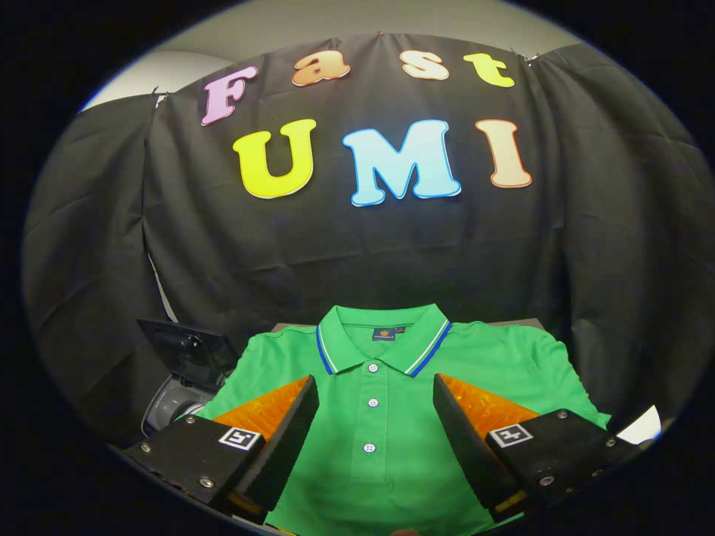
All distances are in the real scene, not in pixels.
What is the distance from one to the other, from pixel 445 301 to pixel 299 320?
55.5 centimetres

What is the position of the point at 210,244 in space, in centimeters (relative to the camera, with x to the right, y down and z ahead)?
(-56.9, -10.8, 81.7)

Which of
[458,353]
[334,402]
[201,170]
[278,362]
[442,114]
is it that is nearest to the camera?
[334,402]

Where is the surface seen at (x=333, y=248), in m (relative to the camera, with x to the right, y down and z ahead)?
(-0.083, -0.077, 0.824)

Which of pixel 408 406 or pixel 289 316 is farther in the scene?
pixel 289 316

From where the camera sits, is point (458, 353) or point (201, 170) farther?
point (201, 170)

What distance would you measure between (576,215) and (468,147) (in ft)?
1.554

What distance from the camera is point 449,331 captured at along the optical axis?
283mm

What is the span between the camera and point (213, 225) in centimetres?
80.1

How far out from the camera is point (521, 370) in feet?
0.610

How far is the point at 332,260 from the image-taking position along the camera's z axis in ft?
2.733

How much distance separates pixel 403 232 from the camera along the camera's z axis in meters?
0.779

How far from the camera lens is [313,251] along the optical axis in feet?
2.725

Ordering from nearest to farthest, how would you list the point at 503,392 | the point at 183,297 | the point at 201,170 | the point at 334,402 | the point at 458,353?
the point at 503,392 < the point at 334,402 < the point at 458,353 < the point at 201,170 < the point at 183,297

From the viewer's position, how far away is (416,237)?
0.777 m

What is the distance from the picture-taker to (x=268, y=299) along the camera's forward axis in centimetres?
88.4

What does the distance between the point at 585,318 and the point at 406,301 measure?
0.686 metres

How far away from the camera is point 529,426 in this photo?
0.178 feet

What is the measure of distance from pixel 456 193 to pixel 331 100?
59.0 cm

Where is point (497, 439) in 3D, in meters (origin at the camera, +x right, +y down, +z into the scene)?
(0.048, 0.070, 0.054)

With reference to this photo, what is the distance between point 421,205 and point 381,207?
0.419 ft

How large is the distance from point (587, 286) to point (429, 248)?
608 millimetres

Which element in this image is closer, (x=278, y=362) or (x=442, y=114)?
(x=278, y=362)
